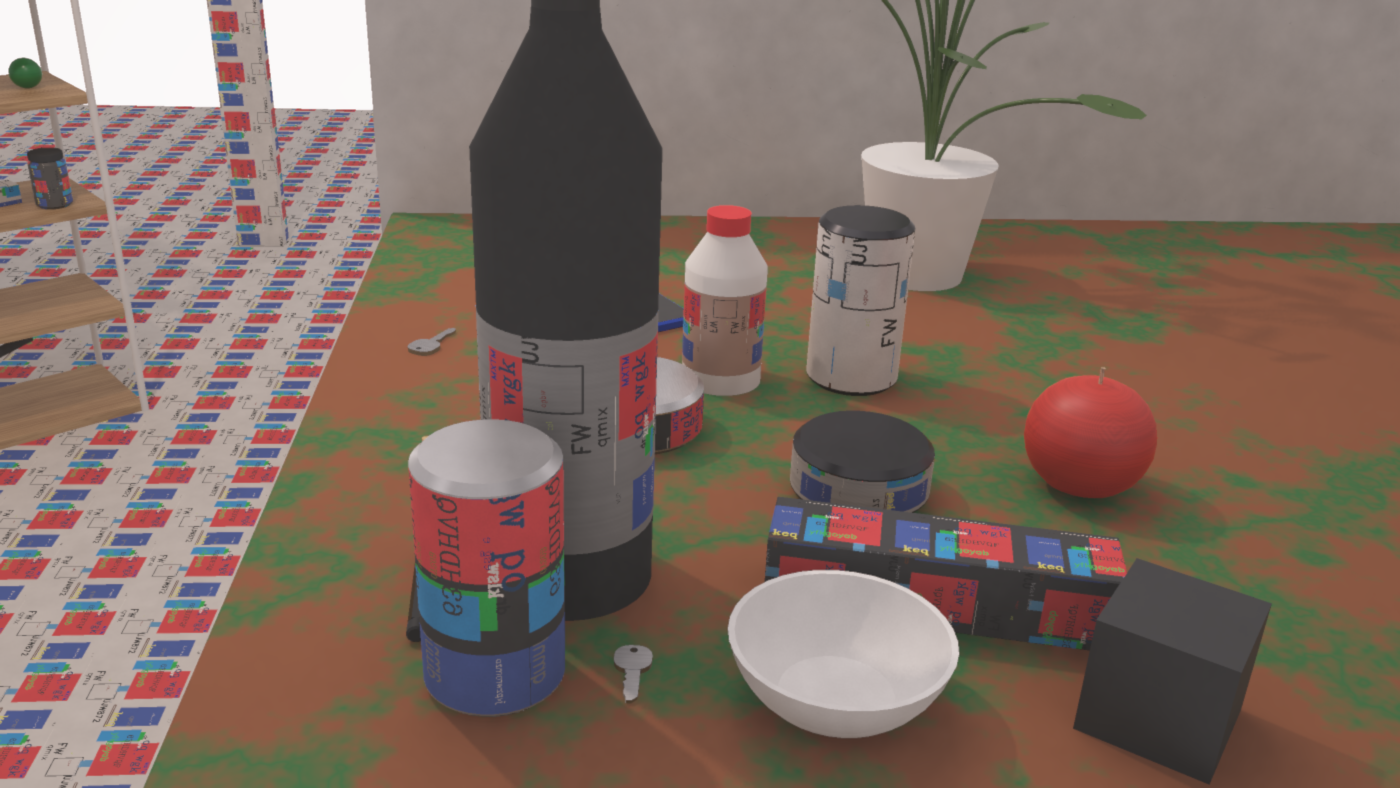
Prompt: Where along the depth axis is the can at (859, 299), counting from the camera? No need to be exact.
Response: approximately 85 cm

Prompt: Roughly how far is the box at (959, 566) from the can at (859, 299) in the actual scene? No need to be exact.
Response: approximately 27 cm

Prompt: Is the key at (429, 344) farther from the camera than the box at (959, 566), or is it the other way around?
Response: the key

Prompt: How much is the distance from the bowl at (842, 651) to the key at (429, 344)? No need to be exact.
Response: approximately 45 cm

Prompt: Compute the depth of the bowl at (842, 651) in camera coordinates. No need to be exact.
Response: approximately 61 cm

